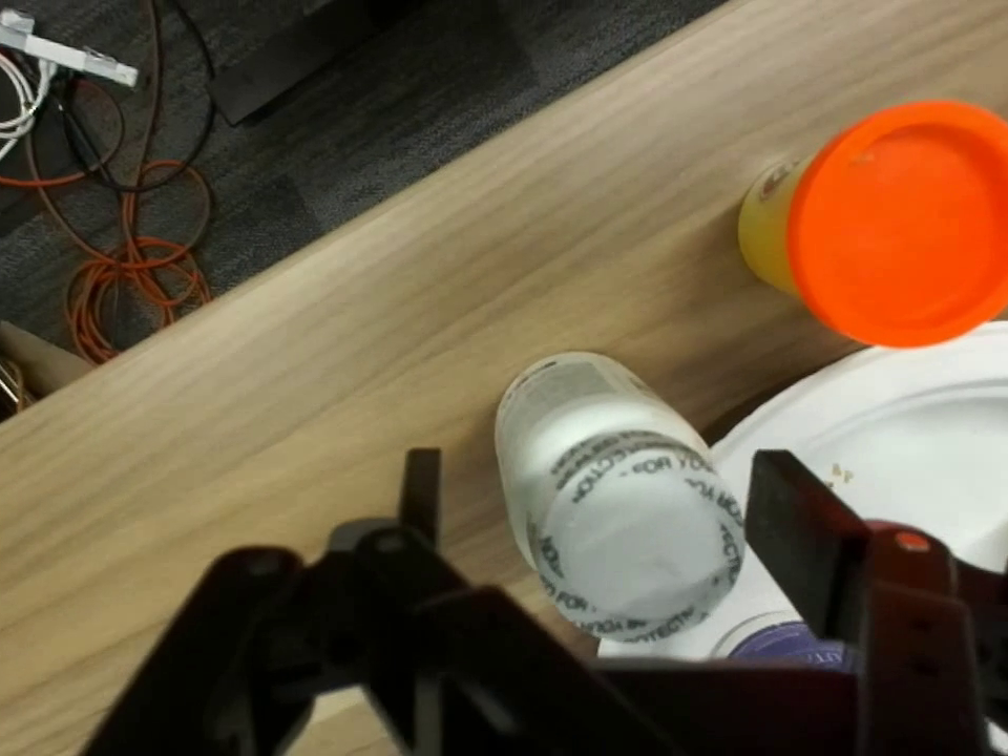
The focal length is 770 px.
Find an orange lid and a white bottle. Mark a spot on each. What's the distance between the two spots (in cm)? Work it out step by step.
Orange lid: at (919, 203), depth ≈ 16.2 cm
White bottle: at (620, 502), depth ≈ 14.2 cm
Gap in the image plane ≈ 9.0 cm
Depth gap = 16.2 − 14.2 = 2.0 cm
Straight-line distance = √(gap in the image plane² + depth gap²) = √(9.0² + 2.0²) = 9.2 cm
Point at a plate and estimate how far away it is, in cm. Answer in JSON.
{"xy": [932, 428], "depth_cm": 22.3}
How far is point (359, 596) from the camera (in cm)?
11.5
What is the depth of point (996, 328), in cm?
20.3
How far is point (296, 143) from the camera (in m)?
1.226
